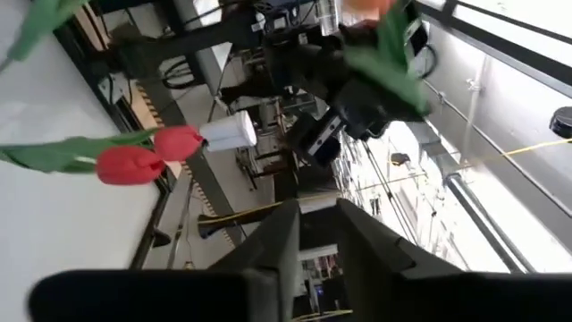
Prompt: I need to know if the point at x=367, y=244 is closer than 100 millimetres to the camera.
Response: Yep.

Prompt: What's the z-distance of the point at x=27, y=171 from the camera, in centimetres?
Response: Around 46.3 centimetres.

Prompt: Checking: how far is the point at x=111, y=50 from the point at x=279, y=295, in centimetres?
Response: Around 77.2 centimetres.

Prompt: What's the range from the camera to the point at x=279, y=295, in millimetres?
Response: Around 69 millimetres.

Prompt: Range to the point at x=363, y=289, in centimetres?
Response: Around 8.0 centimetres.

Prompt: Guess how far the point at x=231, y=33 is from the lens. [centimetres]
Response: Around 60.6 centimetres.

